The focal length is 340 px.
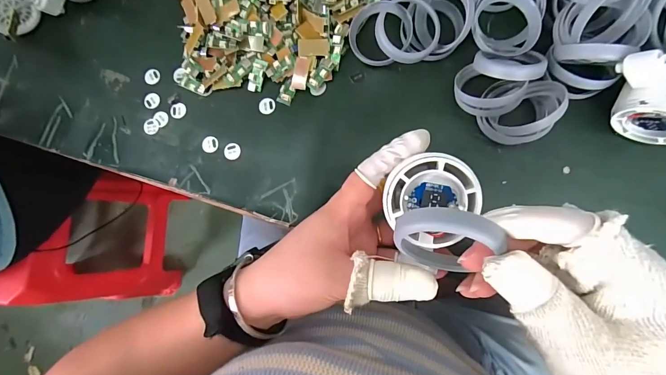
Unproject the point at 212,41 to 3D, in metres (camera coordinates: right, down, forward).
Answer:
(-0.123, -0.149, 0.352)

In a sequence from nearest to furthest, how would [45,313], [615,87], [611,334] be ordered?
[611,334] < [615,87] < [45,313]

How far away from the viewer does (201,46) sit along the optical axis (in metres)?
0.36

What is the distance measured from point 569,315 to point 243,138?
29.8cm

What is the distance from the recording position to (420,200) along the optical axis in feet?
0.69

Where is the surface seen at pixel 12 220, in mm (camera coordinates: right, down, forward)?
(-549, 57, 587)

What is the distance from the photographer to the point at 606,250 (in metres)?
0.16

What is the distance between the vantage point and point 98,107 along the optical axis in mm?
378

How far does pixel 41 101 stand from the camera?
1.323ft

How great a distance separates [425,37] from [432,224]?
9.13 inches

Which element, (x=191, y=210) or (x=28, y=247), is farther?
(x=191, y=210)

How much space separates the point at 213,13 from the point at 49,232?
0.58 metres

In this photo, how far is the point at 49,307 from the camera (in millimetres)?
1228

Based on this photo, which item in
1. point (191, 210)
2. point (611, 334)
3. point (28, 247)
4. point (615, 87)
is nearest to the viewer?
point (611, 334)

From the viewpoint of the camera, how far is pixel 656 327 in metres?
0.15

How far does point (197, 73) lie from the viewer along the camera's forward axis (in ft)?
1.17

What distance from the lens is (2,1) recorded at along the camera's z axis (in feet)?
1.21

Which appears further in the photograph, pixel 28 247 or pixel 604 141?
pixel 28 247

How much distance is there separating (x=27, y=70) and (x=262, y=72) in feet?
0.96

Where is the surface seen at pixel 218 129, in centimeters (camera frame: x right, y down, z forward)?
(-11.8, -6.0, 35.5)

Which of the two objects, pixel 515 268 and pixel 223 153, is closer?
pixel 515 268

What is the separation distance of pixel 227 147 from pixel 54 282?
68.6cm

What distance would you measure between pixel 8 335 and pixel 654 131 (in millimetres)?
1827
